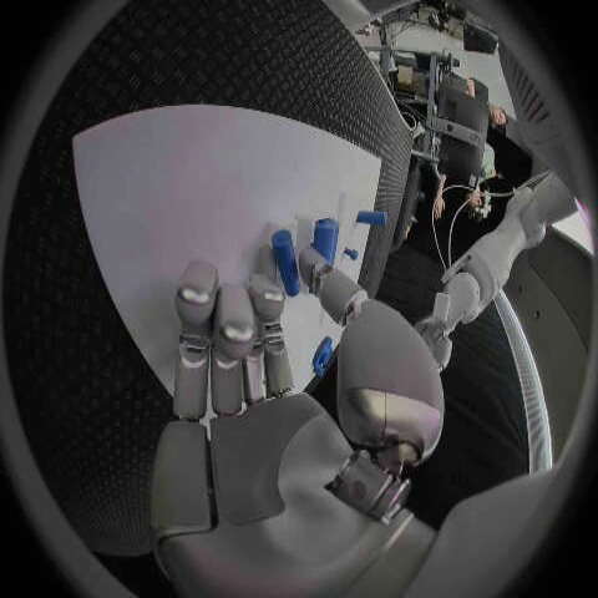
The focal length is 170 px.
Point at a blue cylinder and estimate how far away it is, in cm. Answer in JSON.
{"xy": [283, 249], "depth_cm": 12.2}
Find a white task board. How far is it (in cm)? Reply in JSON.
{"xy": [162, 189], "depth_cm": 6.2}
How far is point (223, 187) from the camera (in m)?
0.087
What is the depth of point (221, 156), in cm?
7.8
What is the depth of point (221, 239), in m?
0.100
